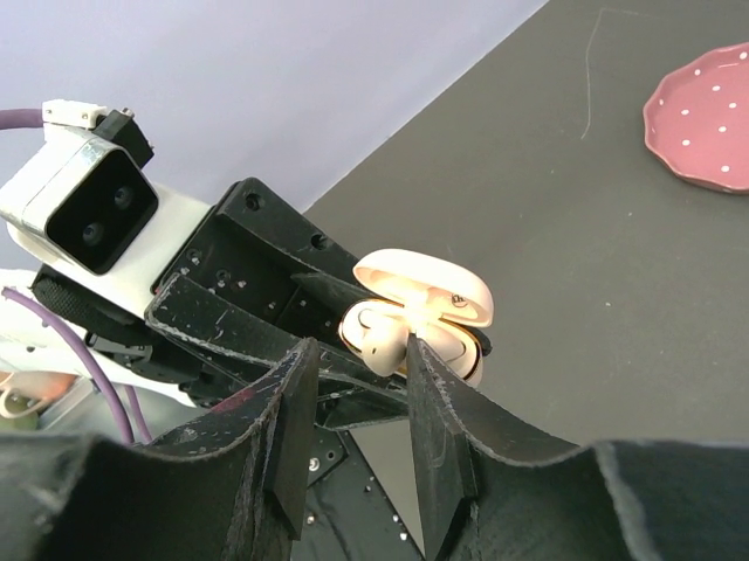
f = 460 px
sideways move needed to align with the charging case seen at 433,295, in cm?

Should be 2.5 centimeters to the right.

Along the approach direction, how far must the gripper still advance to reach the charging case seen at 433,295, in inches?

0.8 inches in the pointing direction.

